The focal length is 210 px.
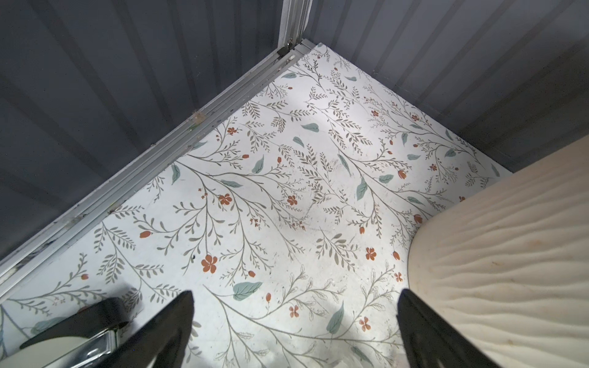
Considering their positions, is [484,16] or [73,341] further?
[484,16]

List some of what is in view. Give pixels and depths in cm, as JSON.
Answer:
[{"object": "bin", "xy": [497, 254], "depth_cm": 17.6}]

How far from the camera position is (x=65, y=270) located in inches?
8.18

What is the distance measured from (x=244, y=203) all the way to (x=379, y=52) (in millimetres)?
407

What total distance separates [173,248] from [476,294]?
0.310 m

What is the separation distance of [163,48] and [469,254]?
40.9 cm

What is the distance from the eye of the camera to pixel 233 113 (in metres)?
0.334

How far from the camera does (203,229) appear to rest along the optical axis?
252mm

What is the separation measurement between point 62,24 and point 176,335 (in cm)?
25.4

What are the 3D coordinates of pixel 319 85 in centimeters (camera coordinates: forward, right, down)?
(40.6, 4.9, -18.3)

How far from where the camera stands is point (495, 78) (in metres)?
0.362

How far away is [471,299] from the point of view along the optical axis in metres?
0.193

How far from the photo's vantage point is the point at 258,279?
0.794ft

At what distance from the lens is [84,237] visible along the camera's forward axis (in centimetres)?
22.3

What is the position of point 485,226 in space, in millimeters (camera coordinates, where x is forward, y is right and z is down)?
(196, 181, 38)

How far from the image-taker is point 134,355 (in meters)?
0.062

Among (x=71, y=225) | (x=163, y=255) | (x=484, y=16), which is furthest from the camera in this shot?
(x=484, y=16)

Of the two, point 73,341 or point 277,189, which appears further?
point 277,189
